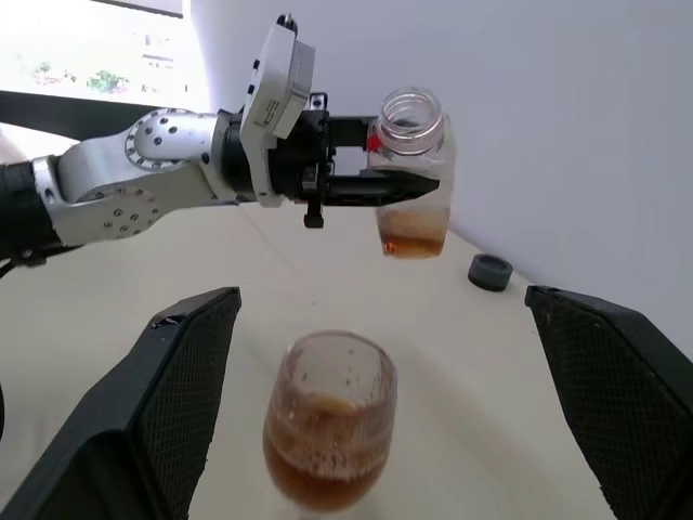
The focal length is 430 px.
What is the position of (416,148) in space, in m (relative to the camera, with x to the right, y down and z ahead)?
(0.045, -0.067, 0.262)

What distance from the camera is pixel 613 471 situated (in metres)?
0.072

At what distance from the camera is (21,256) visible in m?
0.284

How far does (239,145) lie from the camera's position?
27.4cm

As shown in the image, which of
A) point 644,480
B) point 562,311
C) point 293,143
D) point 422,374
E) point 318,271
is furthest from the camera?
point 318,271

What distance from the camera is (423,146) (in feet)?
0.856

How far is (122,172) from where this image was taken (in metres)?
0.273

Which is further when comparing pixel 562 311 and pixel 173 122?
pixel 173 122

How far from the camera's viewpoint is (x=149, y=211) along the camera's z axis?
0.294 metres

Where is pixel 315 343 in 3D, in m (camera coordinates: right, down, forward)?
(-0.014, 0.046, 0.232)

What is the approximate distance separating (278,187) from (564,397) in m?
0.225

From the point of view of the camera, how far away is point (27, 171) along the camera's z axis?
0.275 metres

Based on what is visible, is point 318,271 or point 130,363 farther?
point 318,271

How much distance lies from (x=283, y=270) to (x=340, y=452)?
413mm

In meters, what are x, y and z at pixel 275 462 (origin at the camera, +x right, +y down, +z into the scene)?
(-0.035, 0.106, 0.222)

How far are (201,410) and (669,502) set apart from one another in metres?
0.075

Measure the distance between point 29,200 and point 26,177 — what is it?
0.017 m

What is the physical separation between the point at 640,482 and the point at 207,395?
0.072m

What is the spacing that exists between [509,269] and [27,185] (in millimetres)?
592

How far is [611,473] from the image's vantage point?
0.236 feet

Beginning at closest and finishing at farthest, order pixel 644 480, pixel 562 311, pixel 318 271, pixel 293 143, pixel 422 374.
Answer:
pixel 644 480 < pixel 562 311 < pixel 293 143 < pixel 422 374 < pixel 318 271

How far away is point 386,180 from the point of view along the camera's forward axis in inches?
10.56

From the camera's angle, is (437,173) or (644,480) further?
(437,173)
